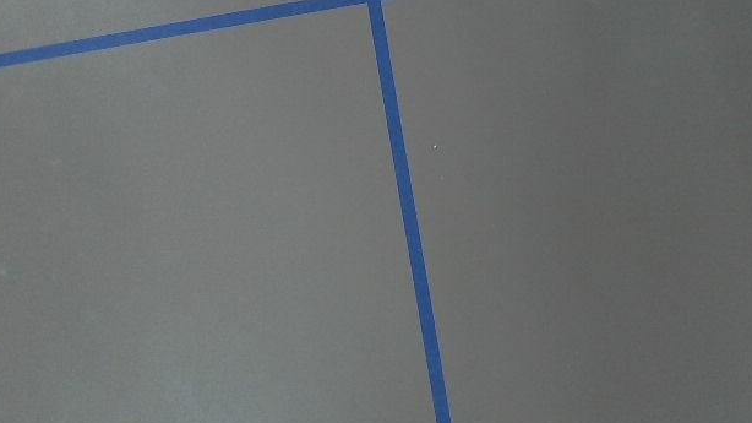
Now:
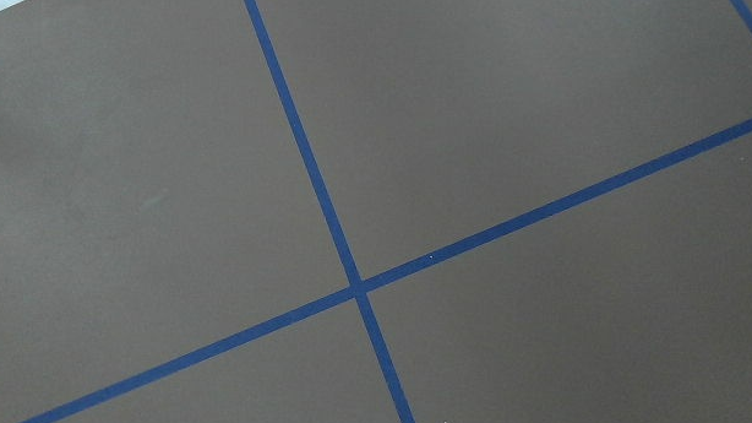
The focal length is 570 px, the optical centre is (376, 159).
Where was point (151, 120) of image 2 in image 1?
out of view
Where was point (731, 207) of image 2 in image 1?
out of view
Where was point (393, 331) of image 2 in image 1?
[401, 45]
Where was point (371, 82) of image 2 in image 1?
out of view
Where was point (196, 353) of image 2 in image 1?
[183, 22]
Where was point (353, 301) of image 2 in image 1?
[364, 5]
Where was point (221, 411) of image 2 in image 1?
[200, 86]
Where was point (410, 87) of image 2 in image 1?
out of view
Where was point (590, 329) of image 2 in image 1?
[610, 88]
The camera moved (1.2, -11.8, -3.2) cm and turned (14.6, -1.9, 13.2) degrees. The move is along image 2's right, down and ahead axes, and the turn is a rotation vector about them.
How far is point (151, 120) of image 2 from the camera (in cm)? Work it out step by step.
In image 1: out of view, so can't triangulate
Depth by eye ≈ 52.7 cm
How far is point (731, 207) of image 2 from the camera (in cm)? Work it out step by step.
In image 1: out of view, so can't triangulate
Depth by eye ≈ 45.4 cm
